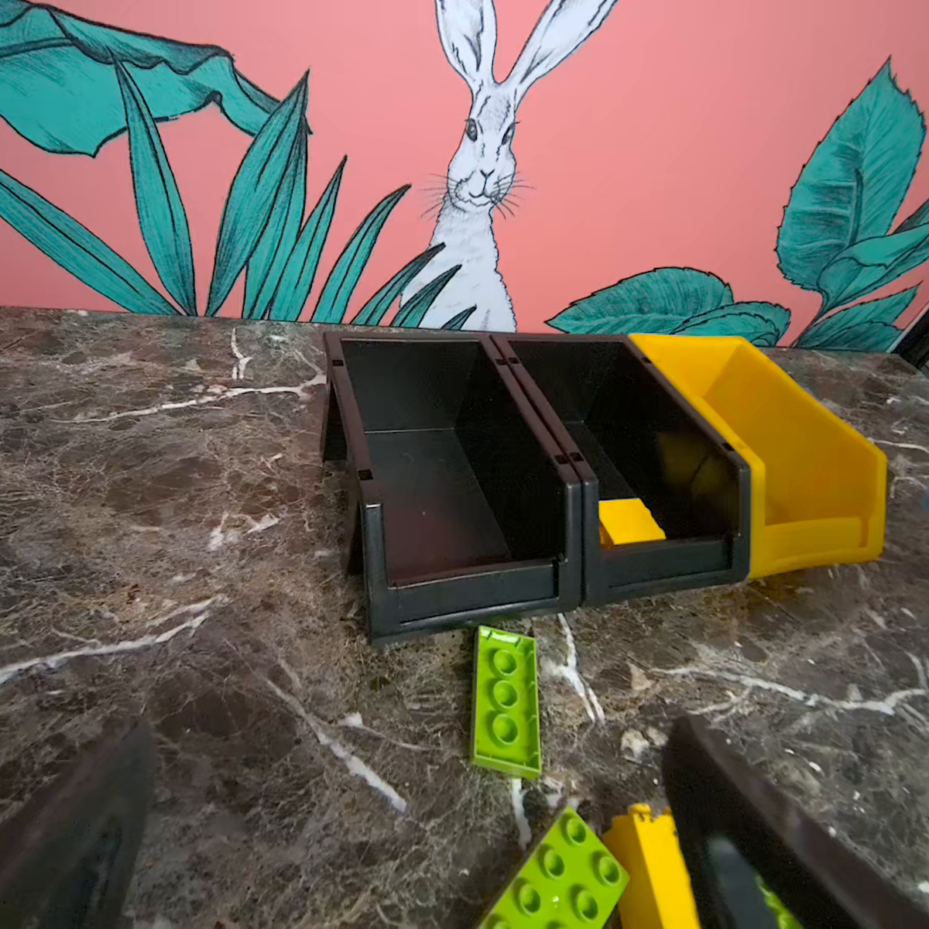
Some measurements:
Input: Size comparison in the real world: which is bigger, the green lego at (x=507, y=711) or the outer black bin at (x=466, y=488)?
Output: The outer black bin.
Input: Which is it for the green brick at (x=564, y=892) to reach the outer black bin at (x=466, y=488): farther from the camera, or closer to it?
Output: Farther.
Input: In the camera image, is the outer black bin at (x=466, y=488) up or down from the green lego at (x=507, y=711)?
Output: Up.
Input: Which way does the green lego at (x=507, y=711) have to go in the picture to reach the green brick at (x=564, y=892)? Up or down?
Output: Down.
